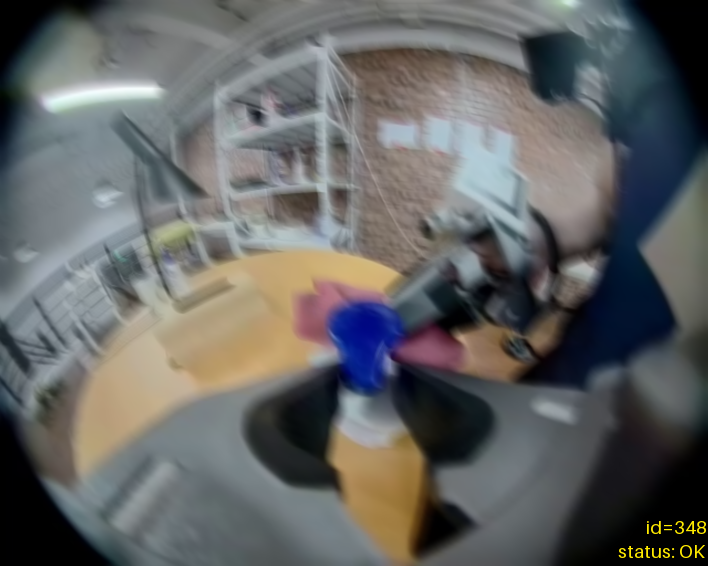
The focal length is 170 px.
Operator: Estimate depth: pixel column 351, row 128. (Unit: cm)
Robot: 108.0
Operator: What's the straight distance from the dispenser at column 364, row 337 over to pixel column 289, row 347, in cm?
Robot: 23.7
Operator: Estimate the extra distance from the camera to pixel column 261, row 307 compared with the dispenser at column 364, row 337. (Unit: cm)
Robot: 22.7
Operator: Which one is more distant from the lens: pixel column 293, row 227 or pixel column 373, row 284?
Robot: pixel column 293, row 227
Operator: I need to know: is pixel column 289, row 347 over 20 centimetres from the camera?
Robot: Yes.
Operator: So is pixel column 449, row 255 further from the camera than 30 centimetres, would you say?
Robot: No.
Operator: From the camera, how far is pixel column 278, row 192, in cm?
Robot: 154.6
